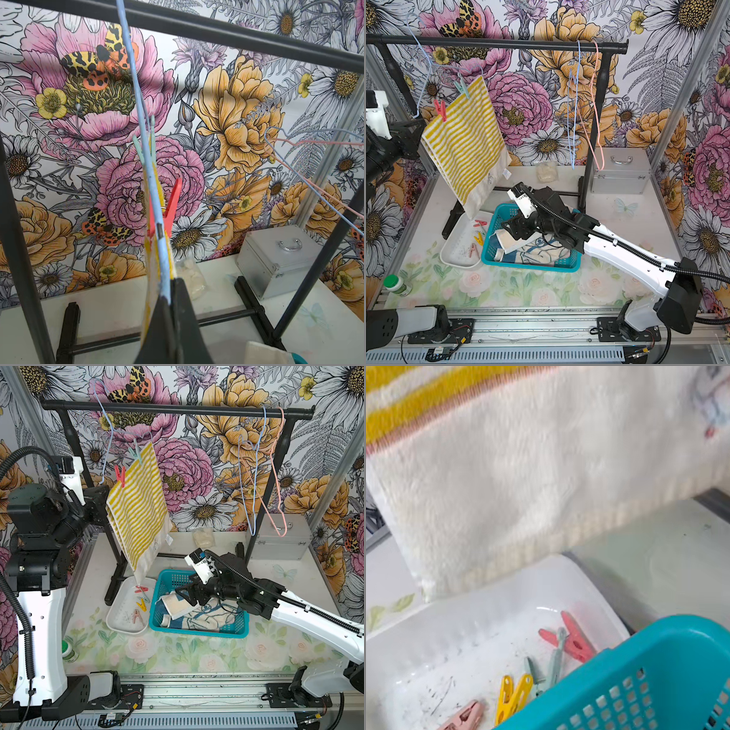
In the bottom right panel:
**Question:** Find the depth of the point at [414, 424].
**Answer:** 220 mm

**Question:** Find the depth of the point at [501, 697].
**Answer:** 405 mm

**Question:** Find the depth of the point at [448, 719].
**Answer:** 403 mm

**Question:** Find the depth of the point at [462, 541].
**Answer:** 247 mm

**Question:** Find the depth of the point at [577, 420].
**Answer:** 256 mm

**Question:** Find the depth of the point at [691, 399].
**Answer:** 278 mm

